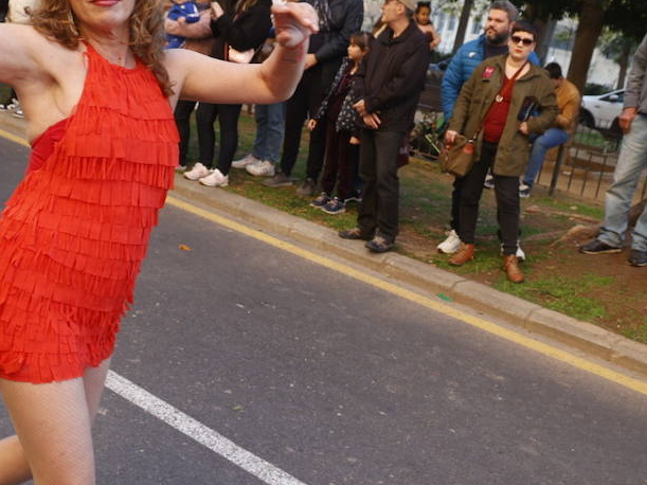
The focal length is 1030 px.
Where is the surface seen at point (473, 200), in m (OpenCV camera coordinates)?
(1.15, -0.32, 7.93)

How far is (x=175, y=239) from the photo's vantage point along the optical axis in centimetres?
744

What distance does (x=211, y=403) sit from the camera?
184 inches

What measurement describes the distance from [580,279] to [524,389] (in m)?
2.26

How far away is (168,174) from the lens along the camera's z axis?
108 inches

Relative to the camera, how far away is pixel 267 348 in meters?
5.53

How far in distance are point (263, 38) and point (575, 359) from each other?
4316 mm

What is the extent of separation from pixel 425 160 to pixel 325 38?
366 centimetres

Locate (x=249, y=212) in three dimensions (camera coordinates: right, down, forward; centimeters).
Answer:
(-62, -25, 858)

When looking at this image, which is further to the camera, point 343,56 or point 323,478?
point 343,56

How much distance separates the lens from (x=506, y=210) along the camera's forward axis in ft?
25.6

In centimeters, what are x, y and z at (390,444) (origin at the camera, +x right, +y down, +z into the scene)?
(30, 91, 460)

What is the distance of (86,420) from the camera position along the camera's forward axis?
2602 millimetres

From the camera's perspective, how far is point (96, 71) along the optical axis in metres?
2.59

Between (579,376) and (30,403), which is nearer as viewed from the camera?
(30,403)

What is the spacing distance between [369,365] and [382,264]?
217 cm

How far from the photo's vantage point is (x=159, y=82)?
276cm

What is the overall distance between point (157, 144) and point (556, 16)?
21.1 m

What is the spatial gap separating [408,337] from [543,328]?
1.11m

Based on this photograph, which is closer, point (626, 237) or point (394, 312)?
point (394, 312)

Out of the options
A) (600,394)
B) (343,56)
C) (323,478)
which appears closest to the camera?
(323,478)

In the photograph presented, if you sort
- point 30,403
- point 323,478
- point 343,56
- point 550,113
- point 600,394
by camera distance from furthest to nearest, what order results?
point 343,56
point 550,113
point 600,394
point 323,478
point 30,403

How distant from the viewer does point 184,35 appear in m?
9.28
